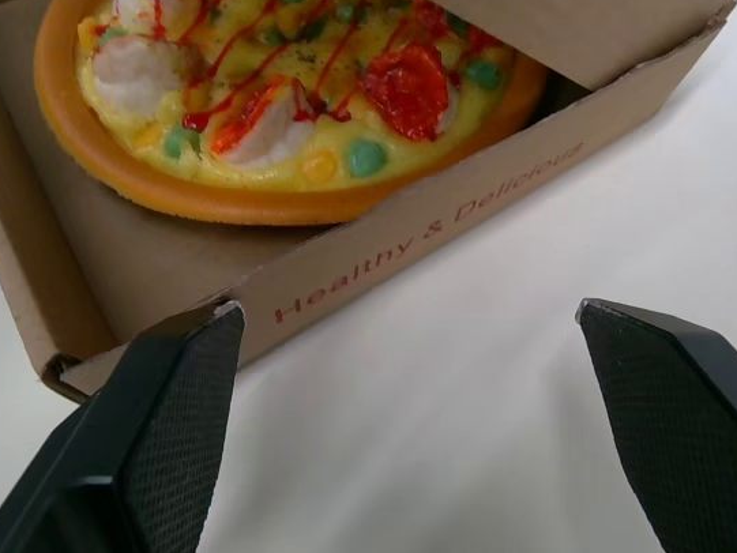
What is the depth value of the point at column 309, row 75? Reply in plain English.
The point at column 309, row 75 has a depth from the camera of 16.0 cm.
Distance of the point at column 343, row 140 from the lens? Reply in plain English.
Relative to the camera, the point at column 343, row 140 sits at a depth of 14.8 cm.
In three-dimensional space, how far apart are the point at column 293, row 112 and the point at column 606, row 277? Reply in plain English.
Straight-line distance, the point at column 293, row 112 to the point at column 606, row 277: 10.4 cm.
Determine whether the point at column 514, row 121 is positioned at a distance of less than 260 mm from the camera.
yes
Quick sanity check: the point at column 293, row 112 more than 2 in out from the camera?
yes
